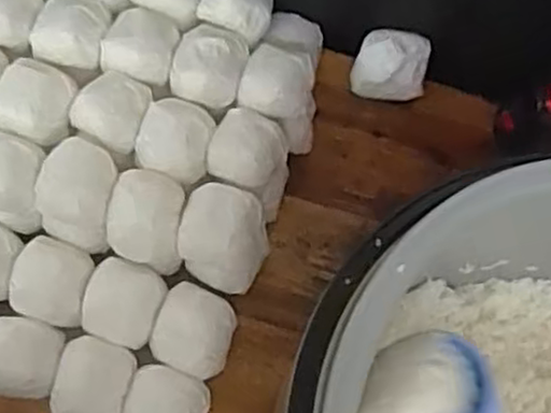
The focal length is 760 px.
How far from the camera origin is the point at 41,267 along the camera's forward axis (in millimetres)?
736

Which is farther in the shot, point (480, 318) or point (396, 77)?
point (396, 77)

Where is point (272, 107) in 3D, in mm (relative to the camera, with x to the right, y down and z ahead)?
(-3, -98, 753)

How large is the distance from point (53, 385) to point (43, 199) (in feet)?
0.568

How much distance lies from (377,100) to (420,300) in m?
0.303

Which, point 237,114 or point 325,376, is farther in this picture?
point 237,114

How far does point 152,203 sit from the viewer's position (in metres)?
0.700

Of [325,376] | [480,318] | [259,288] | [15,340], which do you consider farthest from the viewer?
[259,288]

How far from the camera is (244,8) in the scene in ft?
2.548

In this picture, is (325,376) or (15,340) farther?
(15,340)

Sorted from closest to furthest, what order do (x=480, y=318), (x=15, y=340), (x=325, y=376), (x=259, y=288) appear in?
(x=325, y=376) < (x=480, y=318) < (x=15, y=340) < (x=259, y=288)

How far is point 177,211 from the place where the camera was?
722 mm

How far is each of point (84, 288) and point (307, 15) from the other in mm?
377

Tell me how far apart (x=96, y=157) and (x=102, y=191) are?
3.6cm

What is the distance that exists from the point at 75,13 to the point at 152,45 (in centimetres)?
9.0

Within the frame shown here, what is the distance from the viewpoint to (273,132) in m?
0.761

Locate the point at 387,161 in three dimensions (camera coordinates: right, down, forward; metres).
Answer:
(0.124, -0.049, 0.841)

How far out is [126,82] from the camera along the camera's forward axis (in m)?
0.757

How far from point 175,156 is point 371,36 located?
246 mm

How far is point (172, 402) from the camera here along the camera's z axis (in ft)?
2.281

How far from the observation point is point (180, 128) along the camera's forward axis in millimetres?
739

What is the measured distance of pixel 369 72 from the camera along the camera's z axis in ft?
2.641

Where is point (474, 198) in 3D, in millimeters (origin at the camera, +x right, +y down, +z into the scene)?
(123, -5, 470)
